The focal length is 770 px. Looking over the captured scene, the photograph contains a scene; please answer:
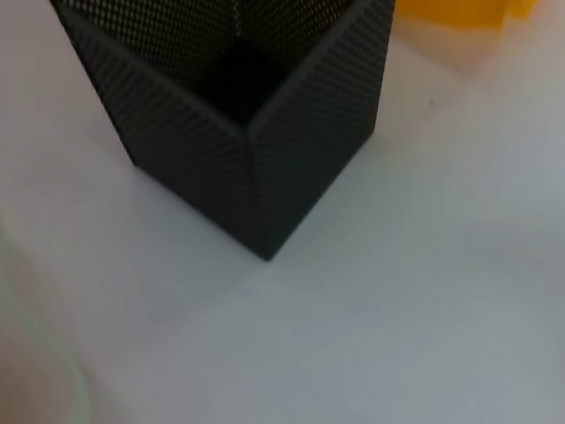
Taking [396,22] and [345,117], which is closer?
[345,117]

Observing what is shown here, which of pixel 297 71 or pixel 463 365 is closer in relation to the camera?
pixel 297 71

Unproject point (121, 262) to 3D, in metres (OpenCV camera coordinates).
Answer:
(-0.059, 0.019, 0.287)

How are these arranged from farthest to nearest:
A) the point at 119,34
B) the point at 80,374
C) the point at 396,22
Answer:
the point at 396,22 > the point at 80,374 > the point at 119,34

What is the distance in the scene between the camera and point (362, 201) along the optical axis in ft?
0.958

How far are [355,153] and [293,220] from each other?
0.041 meters

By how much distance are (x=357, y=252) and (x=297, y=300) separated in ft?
0.094

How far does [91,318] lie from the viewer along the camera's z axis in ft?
0.916

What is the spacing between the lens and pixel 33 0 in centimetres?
33.2

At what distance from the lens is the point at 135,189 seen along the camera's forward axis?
0.298 metres

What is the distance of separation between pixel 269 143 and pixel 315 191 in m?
0.076

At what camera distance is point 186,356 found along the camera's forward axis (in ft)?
0.897

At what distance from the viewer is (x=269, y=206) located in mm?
238

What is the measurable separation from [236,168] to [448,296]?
0.105 m

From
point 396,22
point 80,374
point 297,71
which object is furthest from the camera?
point 396,22

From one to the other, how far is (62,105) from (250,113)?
0.257ft

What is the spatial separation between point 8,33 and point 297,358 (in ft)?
0.602

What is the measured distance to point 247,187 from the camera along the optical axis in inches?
8.75

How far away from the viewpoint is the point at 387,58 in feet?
1.032

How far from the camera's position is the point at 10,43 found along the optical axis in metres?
0.324

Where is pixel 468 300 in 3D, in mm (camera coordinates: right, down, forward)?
(67, 32, 276)

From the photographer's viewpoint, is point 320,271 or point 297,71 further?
point 320,271

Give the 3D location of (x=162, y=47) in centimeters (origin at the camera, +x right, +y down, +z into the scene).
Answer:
(-4.1, -5.6, 26.1)
